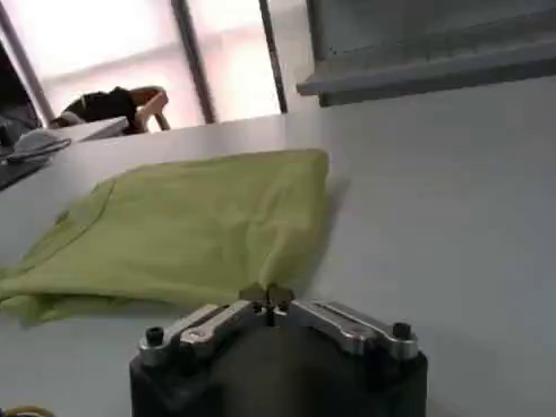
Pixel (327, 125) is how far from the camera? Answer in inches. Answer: Roughly 20.3 inches.
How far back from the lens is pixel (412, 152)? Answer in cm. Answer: It's about 37.5 centimeters away.
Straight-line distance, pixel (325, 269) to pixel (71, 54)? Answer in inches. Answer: Looks like 95.7 inches.
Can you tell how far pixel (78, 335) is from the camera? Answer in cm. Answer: Its depth is about 23.3 centimeters.
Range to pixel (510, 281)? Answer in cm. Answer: About 20.0 centimeters.
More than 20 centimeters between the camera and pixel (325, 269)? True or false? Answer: True.
